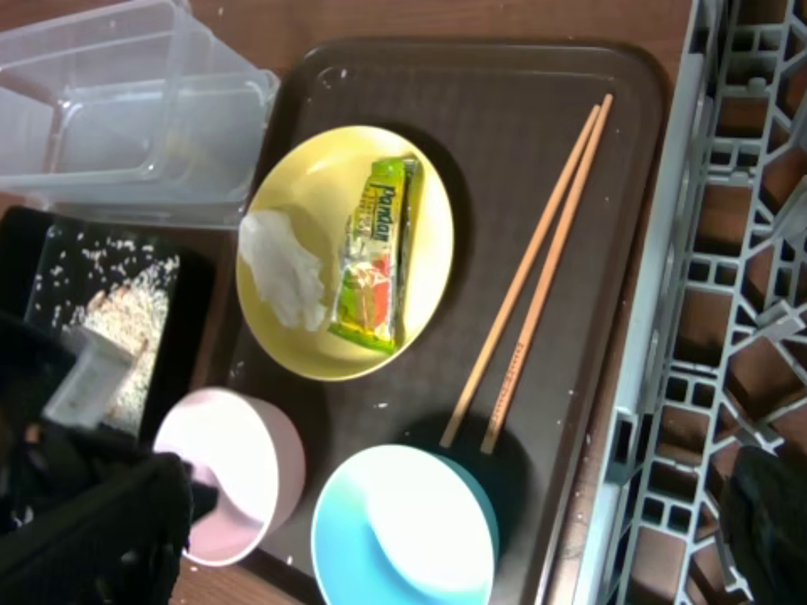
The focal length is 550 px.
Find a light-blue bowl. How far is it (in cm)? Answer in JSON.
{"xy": [406, 520], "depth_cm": 35.7}
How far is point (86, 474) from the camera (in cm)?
26.2
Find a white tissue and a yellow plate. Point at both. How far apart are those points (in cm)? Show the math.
White tissue: pixel (286, 268), depth ≈ 39.9 cm
Yellow plate: pixel (311, 187), depth ≈ 42.7 cm
Gap across the image ≈ 6.6 cm
Depth gap = 42.7 − 39.9 = 2.8 cm
Total distance = √(gap across the image² + depth gap²) = √(6.6² + 2.8²) = 7.2 cm
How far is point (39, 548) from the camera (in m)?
0.063
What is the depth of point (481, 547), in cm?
33.4
